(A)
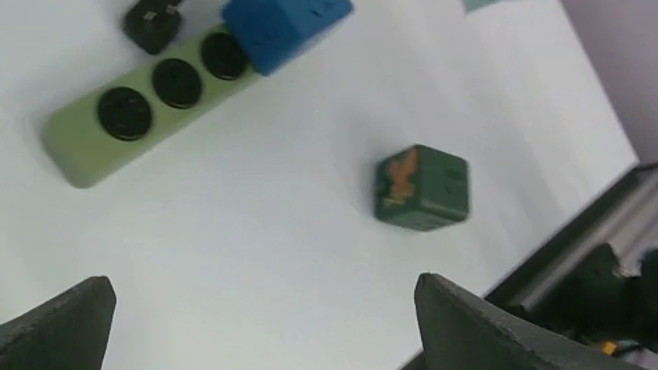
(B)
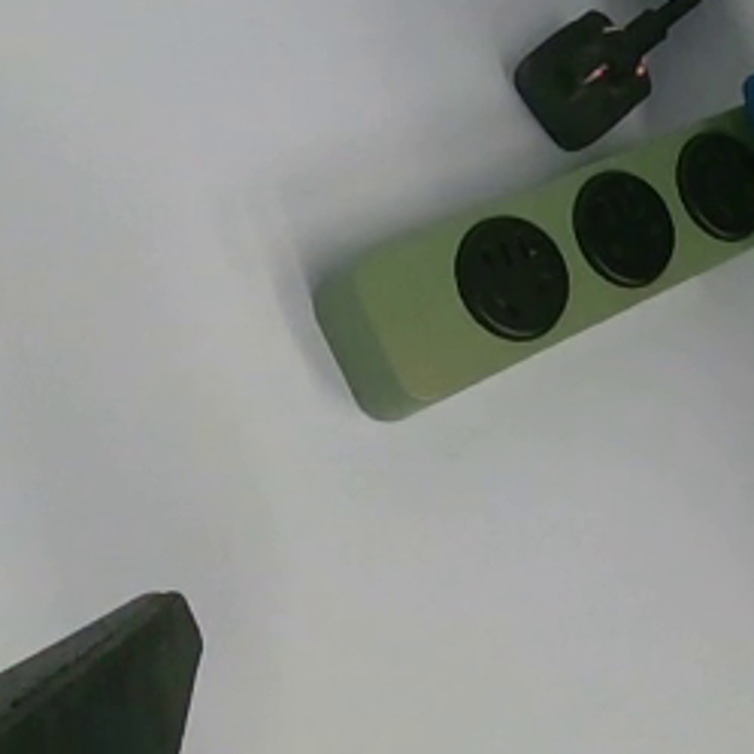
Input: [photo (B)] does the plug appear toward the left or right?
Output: Right
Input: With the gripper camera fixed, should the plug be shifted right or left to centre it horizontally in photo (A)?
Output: Right
